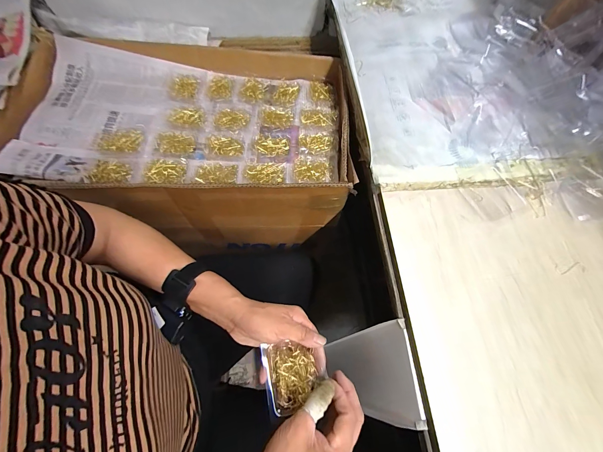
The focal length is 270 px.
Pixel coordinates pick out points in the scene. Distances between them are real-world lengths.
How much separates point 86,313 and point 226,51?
1.697ft

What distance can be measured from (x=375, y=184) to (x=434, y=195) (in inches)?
3.56

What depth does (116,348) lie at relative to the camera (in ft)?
0.788

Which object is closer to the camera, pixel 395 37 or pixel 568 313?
pixel 568 313

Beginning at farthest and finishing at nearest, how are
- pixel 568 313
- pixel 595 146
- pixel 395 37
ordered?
pixel 395 37 → pixel 595 146 → pixel 568 313

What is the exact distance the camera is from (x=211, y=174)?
1.495 ft

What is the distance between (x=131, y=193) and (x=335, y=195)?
1.056 ft

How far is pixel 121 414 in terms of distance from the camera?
0.741 feet

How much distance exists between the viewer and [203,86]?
55.0cm

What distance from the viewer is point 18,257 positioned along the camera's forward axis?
0.206 meters

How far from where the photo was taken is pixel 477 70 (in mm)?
500

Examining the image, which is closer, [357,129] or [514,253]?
[514,253]

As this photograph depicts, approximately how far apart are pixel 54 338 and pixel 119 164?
1.061 feet

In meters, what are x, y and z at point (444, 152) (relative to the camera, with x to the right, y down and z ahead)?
(0.233, -0.120, 0.441)

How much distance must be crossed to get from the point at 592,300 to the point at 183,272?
53.4 centimetres

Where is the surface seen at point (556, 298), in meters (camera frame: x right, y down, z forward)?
(0.332, 0.095, 0.353)

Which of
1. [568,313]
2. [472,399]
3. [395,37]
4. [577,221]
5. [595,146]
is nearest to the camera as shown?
[472,399]

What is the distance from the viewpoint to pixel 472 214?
0.401 meters

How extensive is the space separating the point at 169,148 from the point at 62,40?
0.307 meters

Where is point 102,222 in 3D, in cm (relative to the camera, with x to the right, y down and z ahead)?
(-23.8, -0.4, 32.5)

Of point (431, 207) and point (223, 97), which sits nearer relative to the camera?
point (431, 207)

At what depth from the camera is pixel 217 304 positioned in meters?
0.328

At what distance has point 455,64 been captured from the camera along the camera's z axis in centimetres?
49.9
